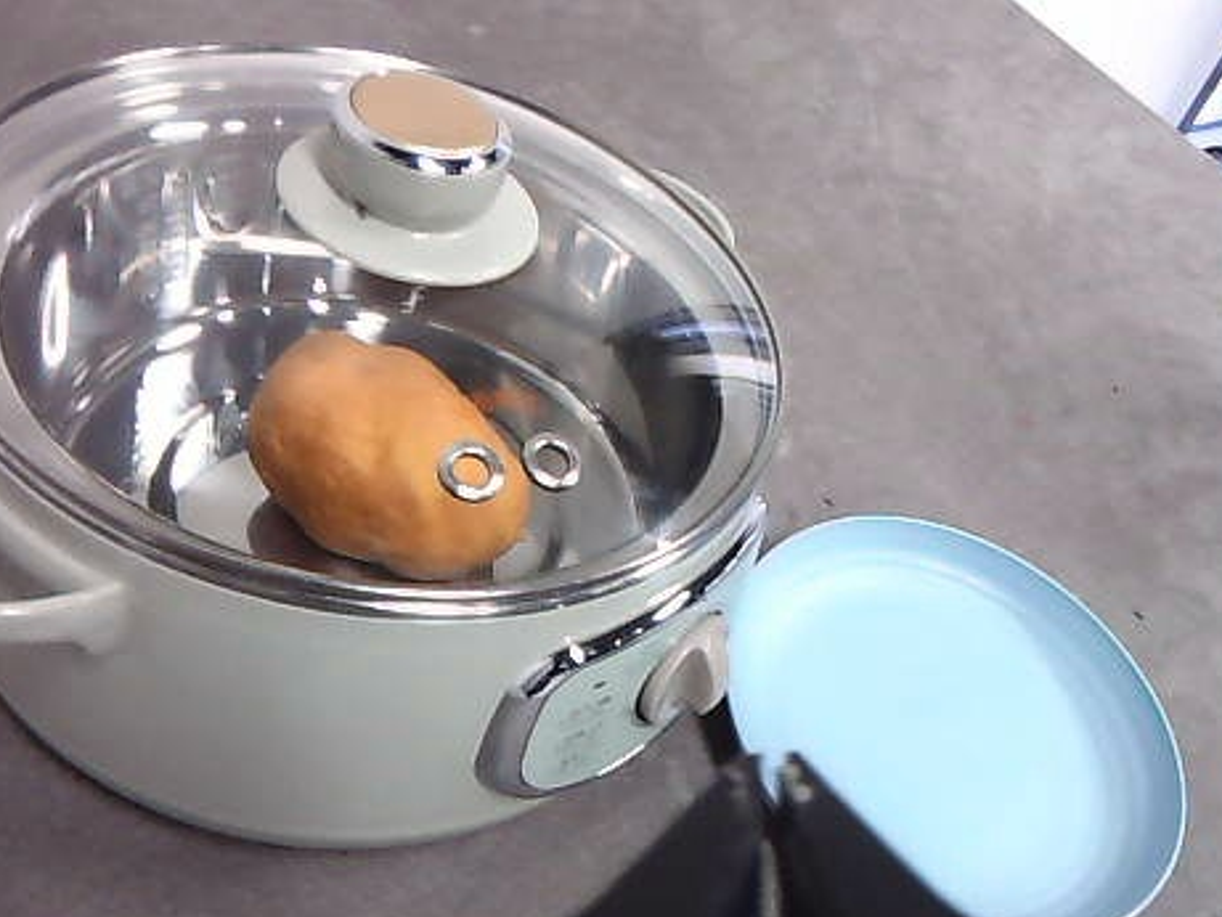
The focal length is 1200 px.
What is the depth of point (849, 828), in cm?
11.0
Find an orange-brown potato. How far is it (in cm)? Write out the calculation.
Position in the image: (353, 417)
Opposite edges: (280, 358), (484, 562)
Apparent span = sqrt((484 - 280)^2 + (562 - 358)^2) = 288 px
Physical span: about 8.8 cm
Depth = focal length * physical span / apparent span = 1200 * 8.8 / 288 = 36.7 cm
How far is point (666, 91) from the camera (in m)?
0.774
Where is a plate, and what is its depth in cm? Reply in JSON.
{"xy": [976, 714], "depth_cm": 50.4}
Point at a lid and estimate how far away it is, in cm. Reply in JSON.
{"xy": [117, 271], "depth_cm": 36.6}
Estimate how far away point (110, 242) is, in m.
0.360
